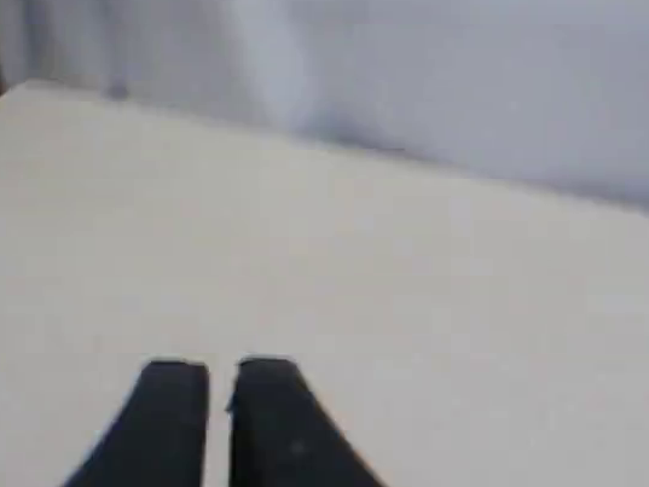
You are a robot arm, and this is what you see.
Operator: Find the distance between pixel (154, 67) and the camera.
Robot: 40 in
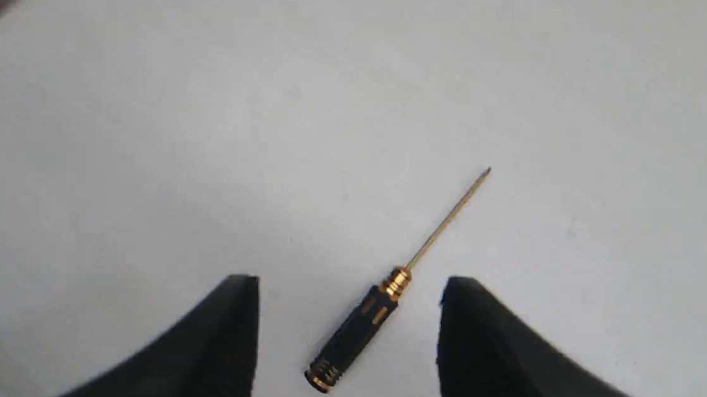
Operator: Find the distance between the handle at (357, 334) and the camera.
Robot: 13 in
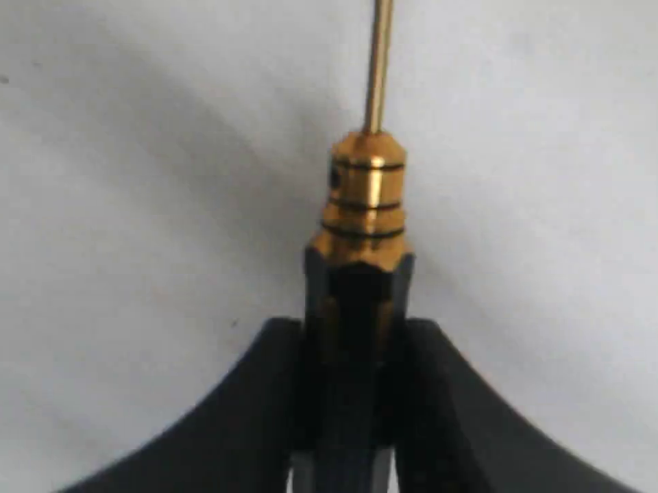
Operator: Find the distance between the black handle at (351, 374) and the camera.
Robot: 4 in
